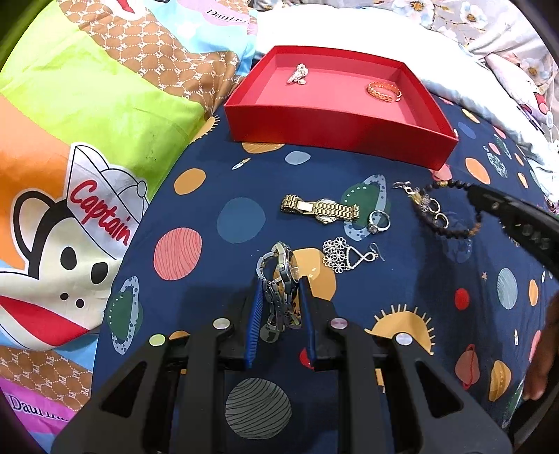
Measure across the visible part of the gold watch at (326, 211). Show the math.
Actual size: about 6.4 cm
Edges: (281, 203), (358, 217)
Size in pixels = sqrt((358 - 281)^2 + (217 - 203)^2) = 78 px
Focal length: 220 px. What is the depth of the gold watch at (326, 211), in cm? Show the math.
Depth = focal length * actual size / size in pixels = 220 * 6.4 / 78 = 18.1 cm
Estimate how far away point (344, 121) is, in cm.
17.2
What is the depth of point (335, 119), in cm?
17.3
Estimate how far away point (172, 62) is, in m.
0.217
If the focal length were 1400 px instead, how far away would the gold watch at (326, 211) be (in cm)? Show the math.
Depth = focal length * actual size / size in pixels = 1400 * 6.4 / 78 = 114.9 cm
